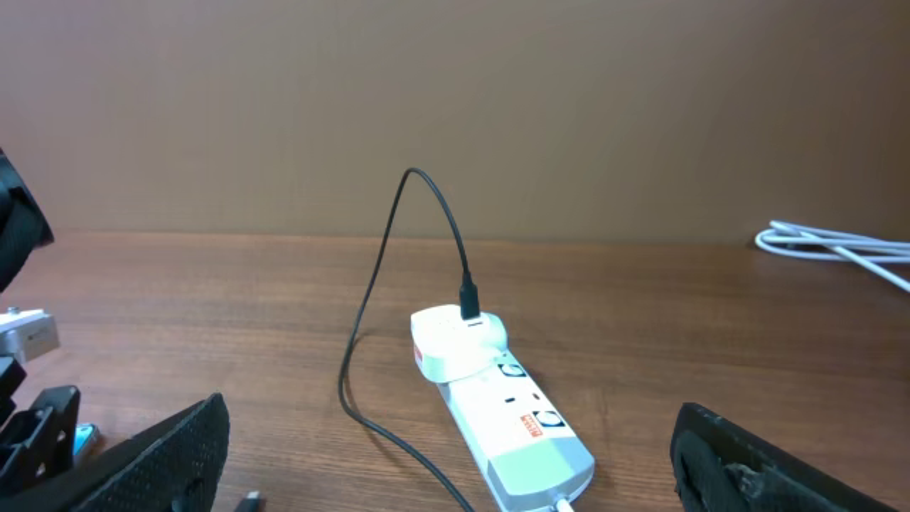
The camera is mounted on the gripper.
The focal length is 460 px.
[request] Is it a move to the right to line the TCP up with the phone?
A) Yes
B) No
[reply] B) No
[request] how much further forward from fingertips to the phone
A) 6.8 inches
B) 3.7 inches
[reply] A) 6.8 inches
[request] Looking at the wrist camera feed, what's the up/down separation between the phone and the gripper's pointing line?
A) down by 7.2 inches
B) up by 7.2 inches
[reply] A) down by 7.2 inches
